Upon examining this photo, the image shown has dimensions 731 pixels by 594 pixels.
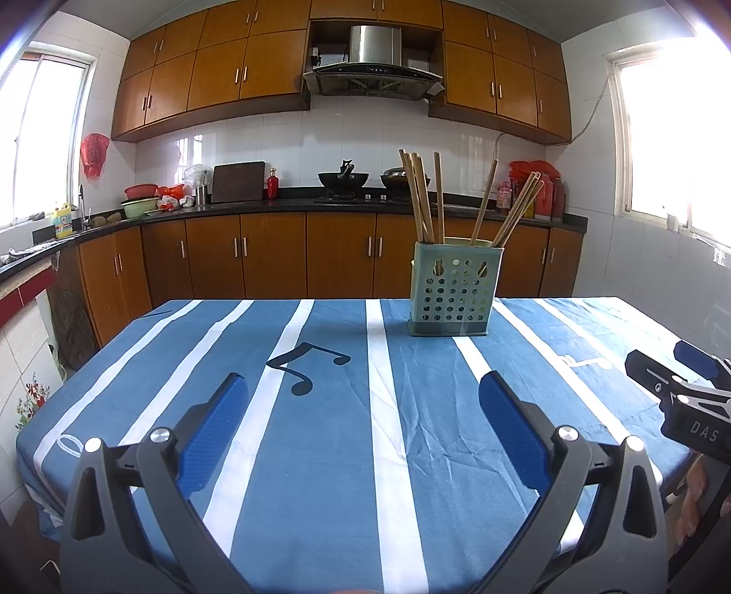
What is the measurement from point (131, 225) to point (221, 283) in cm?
74.8

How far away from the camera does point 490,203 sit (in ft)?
6.518

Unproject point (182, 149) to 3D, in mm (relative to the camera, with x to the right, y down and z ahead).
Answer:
(-1483, -1213, 1685)

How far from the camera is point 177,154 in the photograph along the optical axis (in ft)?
5.554

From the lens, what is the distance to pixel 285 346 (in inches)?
15.26

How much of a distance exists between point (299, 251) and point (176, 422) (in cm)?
134.6

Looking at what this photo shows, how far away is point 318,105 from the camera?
66.20 inches

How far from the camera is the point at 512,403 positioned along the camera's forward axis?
84 mm

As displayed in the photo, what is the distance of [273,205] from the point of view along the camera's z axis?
4.649ft

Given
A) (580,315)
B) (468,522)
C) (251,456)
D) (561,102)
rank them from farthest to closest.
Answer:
(561,102) → (580,315) → (251,456) → (468,522)

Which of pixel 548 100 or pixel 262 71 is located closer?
pixel 262 71

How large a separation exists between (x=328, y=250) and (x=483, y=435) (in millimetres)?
1381

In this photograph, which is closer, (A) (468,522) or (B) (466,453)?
(A) (468,522)

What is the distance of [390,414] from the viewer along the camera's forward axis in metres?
0.266

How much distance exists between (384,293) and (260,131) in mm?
1504

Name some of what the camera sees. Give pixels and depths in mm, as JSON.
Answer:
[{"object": "dark counter", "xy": [274, 205], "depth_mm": 1419}, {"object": "pale green perforated utensil holder", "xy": [455, 294], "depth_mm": 398}]

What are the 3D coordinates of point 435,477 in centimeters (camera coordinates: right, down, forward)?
(5.8, 14.7, 19.1)

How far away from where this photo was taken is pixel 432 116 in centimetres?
173.9
